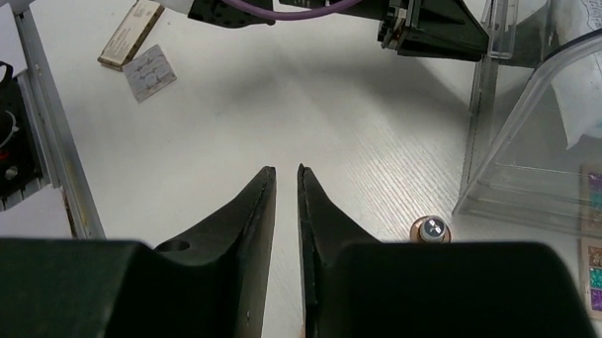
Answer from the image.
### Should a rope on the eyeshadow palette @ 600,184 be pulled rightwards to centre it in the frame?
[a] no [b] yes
a

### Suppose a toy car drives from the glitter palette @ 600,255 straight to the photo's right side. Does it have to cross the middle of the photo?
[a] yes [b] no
b

